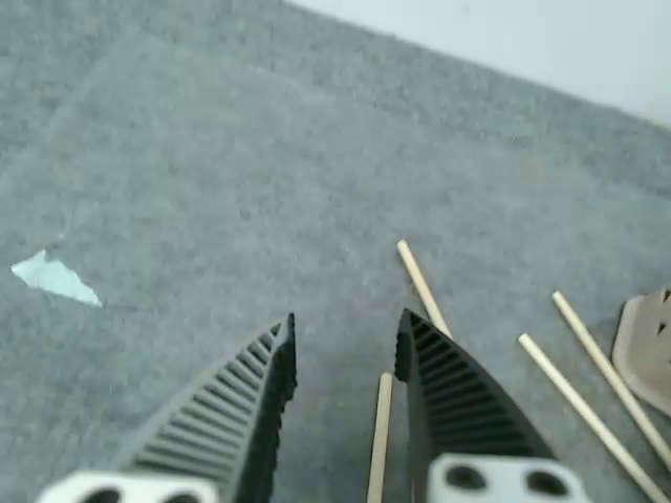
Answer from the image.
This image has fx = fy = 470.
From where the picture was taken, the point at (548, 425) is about 240 mm away.
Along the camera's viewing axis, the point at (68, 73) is 299 mm out.
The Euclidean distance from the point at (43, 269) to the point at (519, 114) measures 354 mm.
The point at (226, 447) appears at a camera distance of 84 mm.
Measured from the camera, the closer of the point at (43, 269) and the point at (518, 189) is the point at (43, 269).
